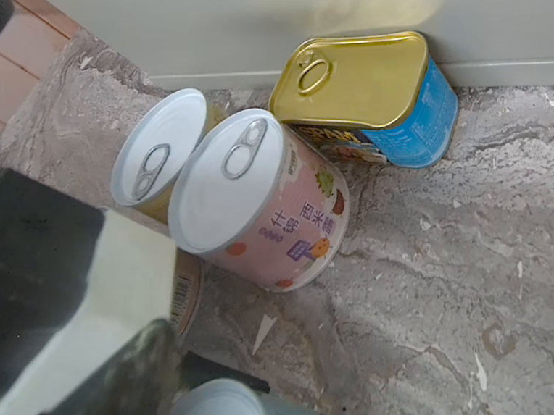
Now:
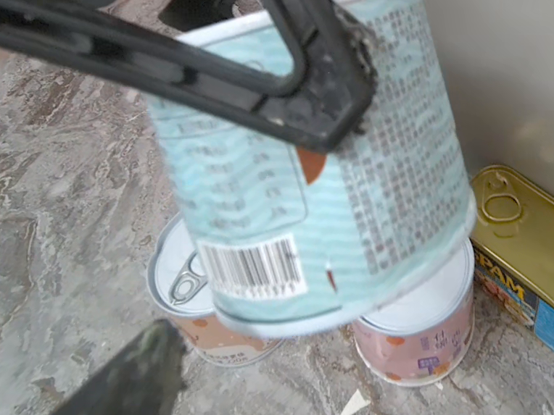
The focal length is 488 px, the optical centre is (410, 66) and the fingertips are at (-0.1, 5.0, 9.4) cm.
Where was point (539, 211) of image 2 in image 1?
[345, 56]
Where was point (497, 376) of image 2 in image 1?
[377, 223]
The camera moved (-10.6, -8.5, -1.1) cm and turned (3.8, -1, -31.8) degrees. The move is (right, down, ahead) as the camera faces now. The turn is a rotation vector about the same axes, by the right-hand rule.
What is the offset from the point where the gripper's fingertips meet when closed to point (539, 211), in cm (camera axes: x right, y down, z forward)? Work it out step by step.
In image 1: (345, 56)
Lens distortion: small
Corrected for the turn = (345, 56) rotated by (-3.8, 1, 31.8) degrees = (360, 56)
Shift in x = 360 − 539 = -179 px
Pixels from centre = 360 − 410 = -50 px
Depth = (focal length × move right − pixels from centre × move ahead) ÷ shift = (488 × (-10.6) − (-50) × (-1.1)) ÷ (-179) = (-5172.8 − 55) ÷ (-179) = -5227.8 ÷ (-179) = 29.2 cm
Right of the camera ≈ 7.8 cm
Down from the camera ≈ 8.1 cm
From the fingertips = (right, down, depth) − fingertips = (7.8, 8.1, 29.2) − (-0.1, 5.0, 9.4) = (7.9, 3.1, 19.8) cm
Between the fingers? no
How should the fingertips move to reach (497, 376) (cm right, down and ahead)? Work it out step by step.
In image 1: (377, 223)
Lens distortion: small
Corrected for the turn = (377, 223) rotated by (-3.8, 1, 31.8) degrees = (296, 218)
Shift in x = 296 − 497 = -201 px
Pixels from centre = 296 − 410 = -114 px
Depth = (focal length × move right − pixels from centre × move ahead) ÷ shift = (488 × (-10.6) − (-114) × (-1.1)) ÷ (-201) = (-5172.8 − 125.4) ÷ (-201) = -5298.2 ÷ (-201) = 26.4 cm
Right of the camera ≈ 4.8 cm
Down from the camera ≈ 15.8 cm
From the fingertips = (right, down, depth) − fingertips = (4.8, 15.8, 26.4) − (-0.1, 5.0, 9.4) = (4.9, 10.8, 17.0) cm
Between the fingers? no
